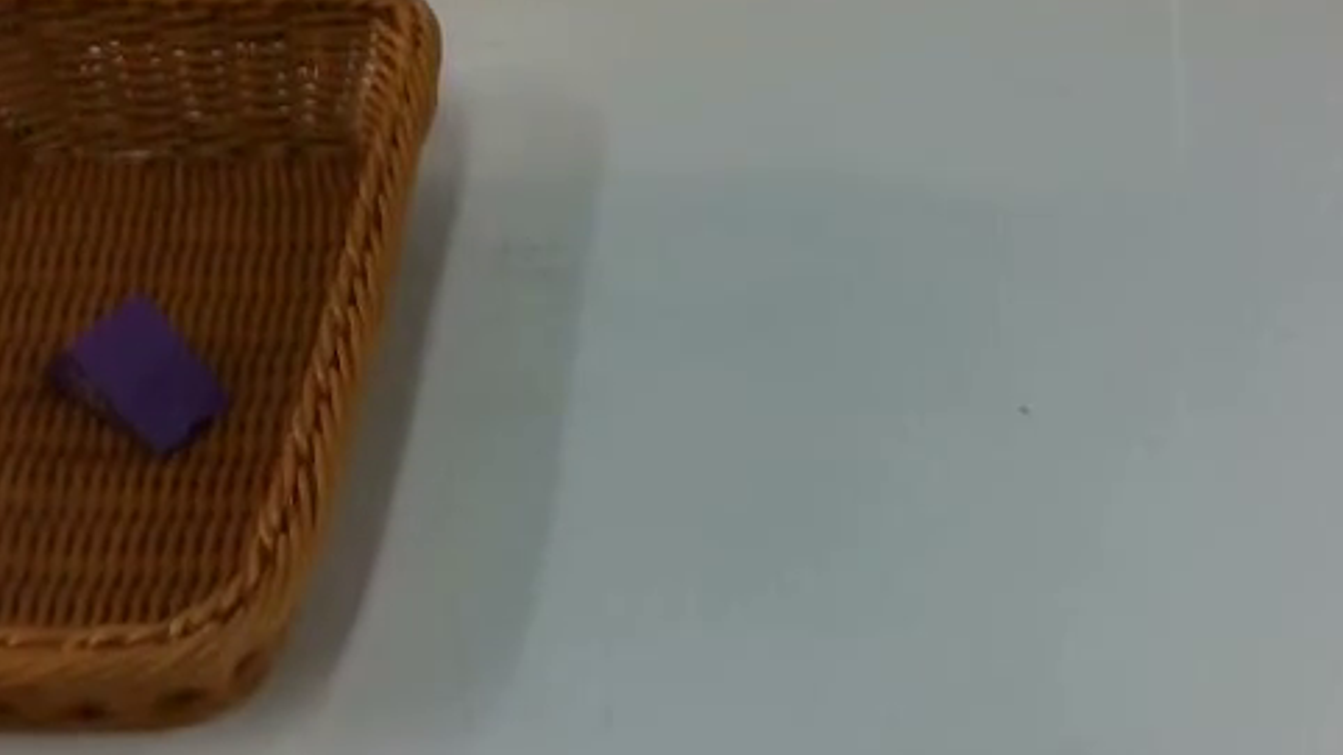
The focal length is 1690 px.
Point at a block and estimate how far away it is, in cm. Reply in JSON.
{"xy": [140, 377], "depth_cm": 51.6}
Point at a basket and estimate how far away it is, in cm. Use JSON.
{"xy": [360, 352], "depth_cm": 49.9}
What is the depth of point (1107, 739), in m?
0.461
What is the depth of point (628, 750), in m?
0.461
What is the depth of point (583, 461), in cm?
53.1
